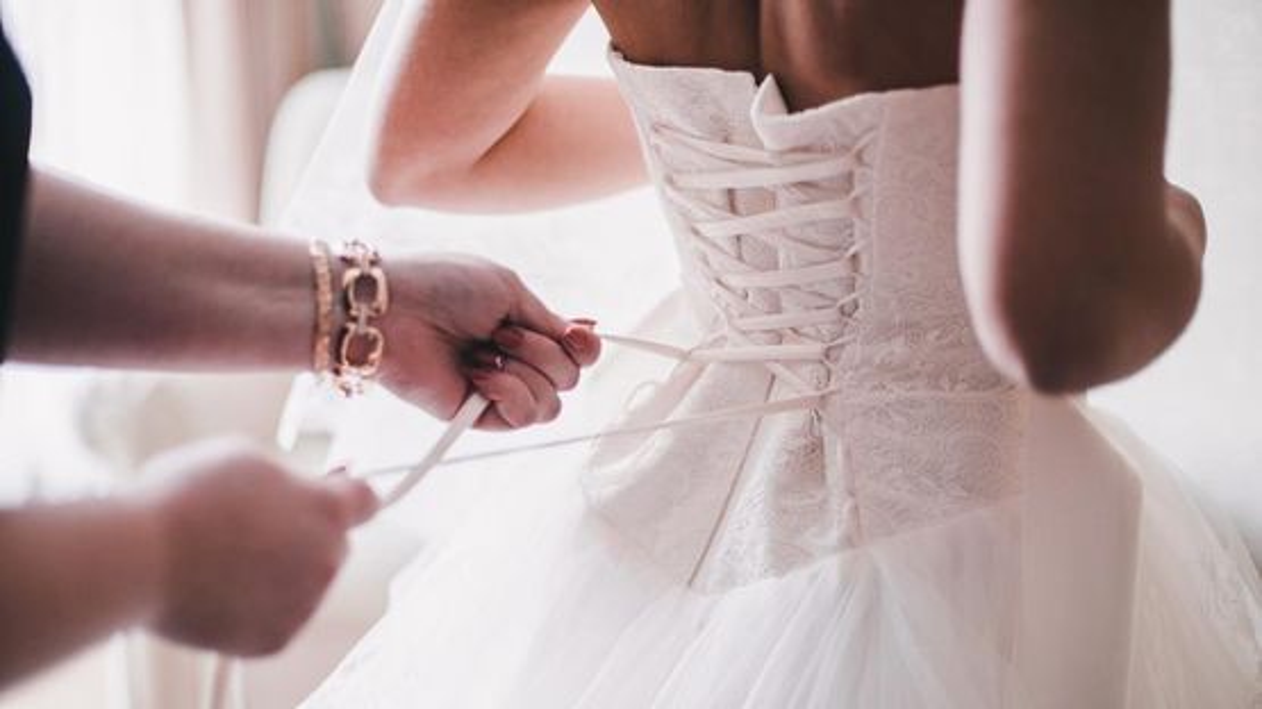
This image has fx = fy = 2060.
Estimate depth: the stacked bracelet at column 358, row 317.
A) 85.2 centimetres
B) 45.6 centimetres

A)

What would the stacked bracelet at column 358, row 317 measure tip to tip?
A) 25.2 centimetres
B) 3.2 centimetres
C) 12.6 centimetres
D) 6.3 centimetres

D)

